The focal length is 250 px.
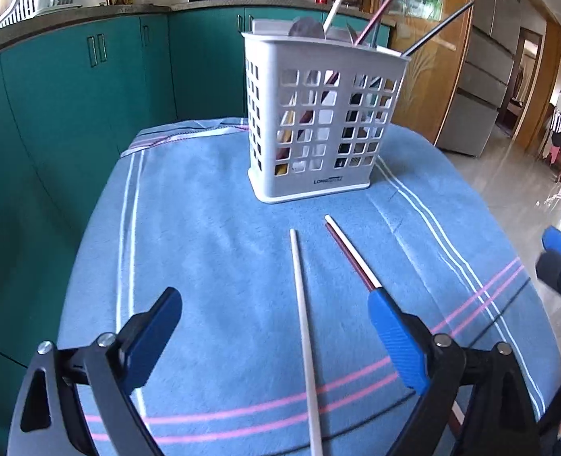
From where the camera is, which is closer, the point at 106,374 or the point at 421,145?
the point at 106,374

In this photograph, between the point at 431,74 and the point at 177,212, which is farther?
the point at 431,74

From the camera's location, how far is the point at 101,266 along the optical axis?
182mm

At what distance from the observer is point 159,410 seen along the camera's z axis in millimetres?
114

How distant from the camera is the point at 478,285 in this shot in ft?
0.63

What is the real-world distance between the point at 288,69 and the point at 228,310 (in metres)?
0.18

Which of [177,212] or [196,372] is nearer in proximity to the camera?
[196,372]

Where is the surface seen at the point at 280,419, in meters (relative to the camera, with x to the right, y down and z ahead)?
(0.001, 0.121, 0.122)

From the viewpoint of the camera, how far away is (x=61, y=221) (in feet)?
1.42

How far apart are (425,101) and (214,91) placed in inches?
45.82

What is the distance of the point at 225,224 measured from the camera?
0.749ft

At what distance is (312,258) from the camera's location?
8.29 inches

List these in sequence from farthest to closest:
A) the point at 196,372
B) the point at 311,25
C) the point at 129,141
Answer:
the point at 129,141
the point at 311,25
the point at 196,372

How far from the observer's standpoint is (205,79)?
1201 mm

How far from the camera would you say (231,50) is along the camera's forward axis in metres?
1.09

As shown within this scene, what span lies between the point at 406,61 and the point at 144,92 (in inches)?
42.28

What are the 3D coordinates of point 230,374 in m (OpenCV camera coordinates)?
(-0.032, 0.096, 0.141)

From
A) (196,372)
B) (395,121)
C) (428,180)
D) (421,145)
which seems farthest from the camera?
(395,121)

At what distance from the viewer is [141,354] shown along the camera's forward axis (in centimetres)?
6.6

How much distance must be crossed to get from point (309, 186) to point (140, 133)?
0.30 meters

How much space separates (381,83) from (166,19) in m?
1.37

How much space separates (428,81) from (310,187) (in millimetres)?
1140

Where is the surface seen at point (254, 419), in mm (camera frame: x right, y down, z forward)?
(-15, 120, 120)
